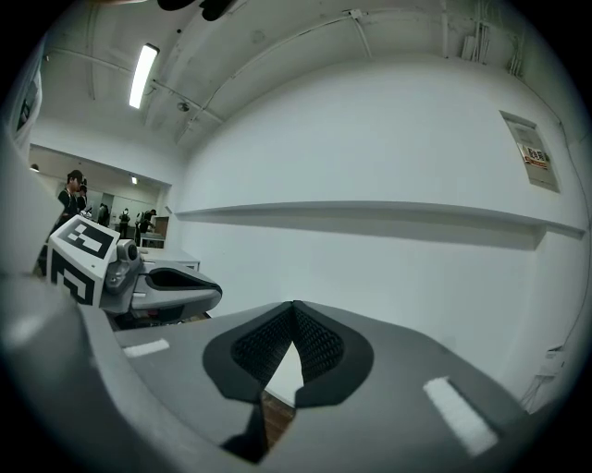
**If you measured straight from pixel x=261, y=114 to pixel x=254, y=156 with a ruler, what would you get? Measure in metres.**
Pixel x=261, y=114 and pixel x=254, y=156 sit about 0.658 m from each other.

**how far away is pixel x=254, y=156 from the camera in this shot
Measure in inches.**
Along the camera's viewing axis, pixel x=254, y=156 is 45.7 in out.

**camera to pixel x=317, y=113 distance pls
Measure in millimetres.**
The estimated depth of pixel x=317, y=113 from the camera is 851 mm.

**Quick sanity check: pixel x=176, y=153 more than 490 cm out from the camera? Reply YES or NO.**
NO

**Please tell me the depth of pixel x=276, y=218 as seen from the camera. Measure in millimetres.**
Pixel x=276, y=218 is at a depth of 1124 mm.

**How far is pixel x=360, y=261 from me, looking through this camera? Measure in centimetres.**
The depth of pixel x=360, y=261 is 74.4 cm.

